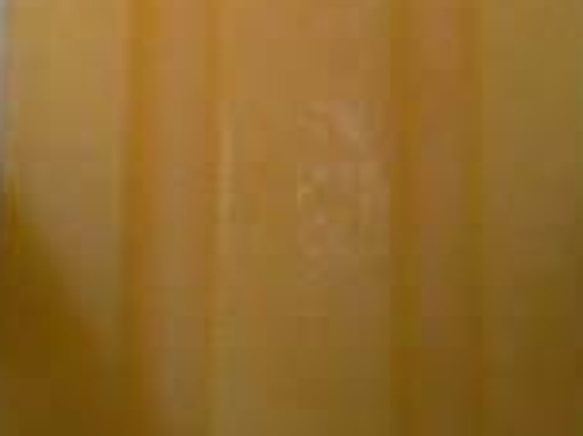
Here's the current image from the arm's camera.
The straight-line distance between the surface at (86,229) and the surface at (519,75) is 2in.
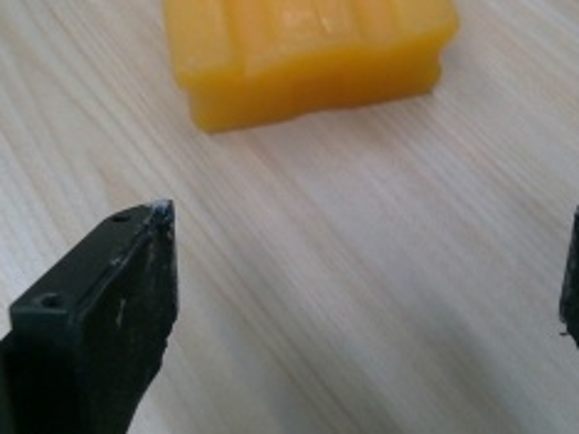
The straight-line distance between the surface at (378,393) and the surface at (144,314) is 3in.
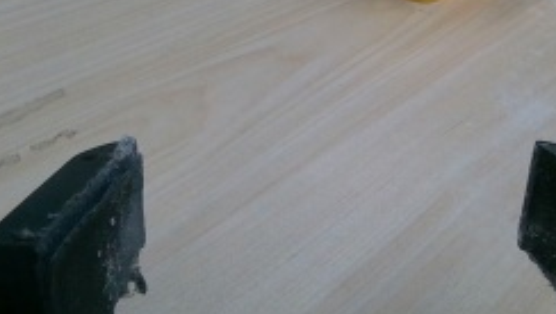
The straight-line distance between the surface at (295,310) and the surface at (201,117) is 4in.
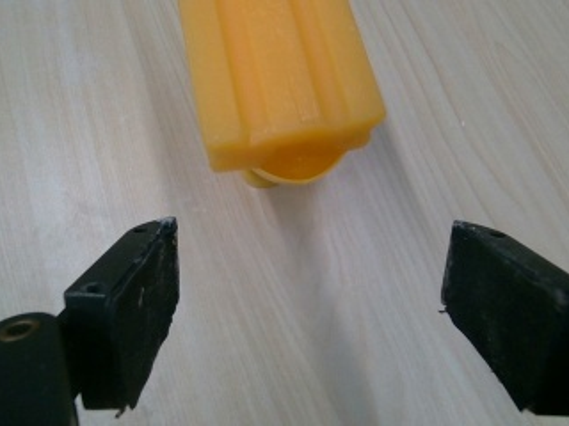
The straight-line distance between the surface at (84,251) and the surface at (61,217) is 1in.
